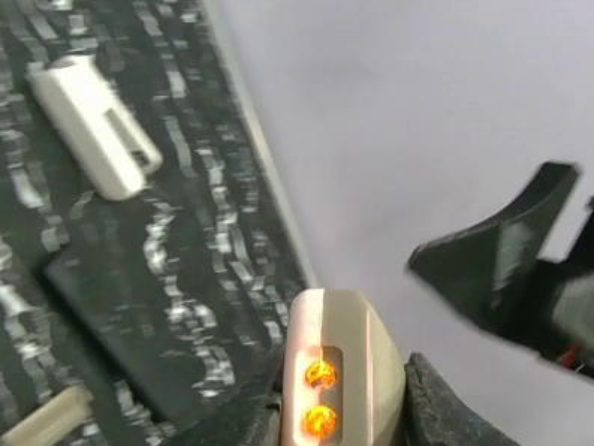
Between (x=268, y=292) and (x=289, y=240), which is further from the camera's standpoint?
(x=289, y=240)

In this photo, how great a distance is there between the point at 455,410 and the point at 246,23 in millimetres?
777

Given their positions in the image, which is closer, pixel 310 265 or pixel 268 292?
pixel 268 292

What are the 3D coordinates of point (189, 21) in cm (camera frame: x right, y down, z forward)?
(-11.2, -21.2, 72.1)

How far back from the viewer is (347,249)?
0.839m

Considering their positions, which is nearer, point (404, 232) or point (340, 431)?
point (340, 431)

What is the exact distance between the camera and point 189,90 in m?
0.679

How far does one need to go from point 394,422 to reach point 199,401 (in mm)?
468

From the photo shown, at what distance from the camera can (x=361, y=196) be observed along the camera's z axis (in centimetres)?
81.4

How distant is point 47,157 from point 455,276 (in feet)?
1.061

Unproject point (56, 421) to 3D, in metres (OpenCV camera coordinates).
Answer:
(-0.152, 0.126, 0.415)

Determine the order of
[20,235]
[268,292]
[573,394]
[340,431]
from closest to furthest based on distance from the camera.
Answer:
1. [340,431]
2. [20,235]
3. [268,292]
4. [573,394]

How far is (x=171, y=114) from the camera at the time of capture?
0.641m

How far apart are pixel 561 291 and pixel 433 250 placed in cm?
8.0

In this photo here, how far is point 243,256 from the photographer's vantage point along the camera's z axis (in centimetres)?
67.8

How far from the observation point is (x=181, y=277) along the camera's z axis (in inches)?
22.70

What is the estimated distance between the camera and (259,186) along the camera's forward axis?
2.473 feet

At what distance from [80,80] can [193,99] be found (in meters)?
0.191

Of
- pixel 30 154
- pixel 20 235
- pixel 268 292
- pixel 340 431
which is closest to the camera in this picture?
pixel 340 431

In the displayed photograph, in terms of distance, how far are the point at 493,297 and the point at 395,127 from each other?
49.2cm

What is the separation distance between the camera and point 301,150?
831mm

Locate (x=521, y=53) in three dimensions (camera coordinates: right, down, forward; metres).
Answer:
(0.244, -0.183, 0.697)

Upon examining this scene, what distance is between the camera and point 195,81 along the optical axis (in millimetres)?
696
